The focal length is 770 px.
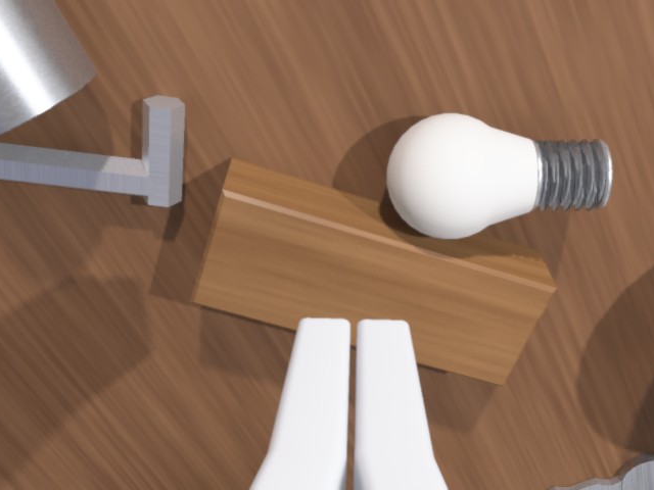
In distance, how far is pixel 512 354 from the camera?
19.5cm

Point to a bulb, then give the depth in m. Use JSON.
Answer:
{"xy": [489, 176], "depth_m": 0.166}

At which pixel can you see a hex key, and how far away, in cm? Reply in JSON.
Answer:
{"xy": [73, 165], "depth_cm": 18.6}

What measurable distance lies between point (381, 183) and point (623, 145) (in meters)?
0.061

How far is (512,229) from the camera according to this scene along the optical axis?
0.662ft

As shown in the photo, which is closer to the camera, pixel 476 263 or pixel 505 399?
pixel 476 263

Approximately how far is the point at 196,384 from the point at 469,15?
12.8 centimetres

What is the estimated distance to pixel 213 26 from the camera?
0.582 feet

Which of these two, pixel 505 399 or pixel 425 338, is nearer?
pixel 425 338

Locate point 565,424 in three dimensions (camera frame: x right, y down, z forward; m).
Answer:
(0.073, 0.055, 0.234)

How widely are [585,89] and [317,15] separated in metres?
0.066

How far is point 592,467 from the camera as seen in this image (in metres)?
0.242

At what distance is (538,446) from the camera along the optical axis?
23.8 cm

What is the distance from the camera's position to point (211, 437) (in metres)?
0.237

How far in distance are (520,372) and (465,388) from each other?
0.66 inches

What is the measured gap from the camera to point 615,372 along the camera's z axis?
0.224 m

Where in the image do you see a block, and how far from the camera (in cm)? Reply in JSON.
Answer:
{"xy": [369, 272], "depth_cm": 18.4}

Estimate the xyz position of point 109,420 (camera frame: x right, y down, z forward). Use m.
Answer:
(-0.066, 0.053, 0.234)

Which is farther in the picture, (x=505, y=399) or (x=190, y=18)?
(x=505, y=399)

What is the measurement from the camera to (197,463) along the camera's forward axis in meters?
0.243
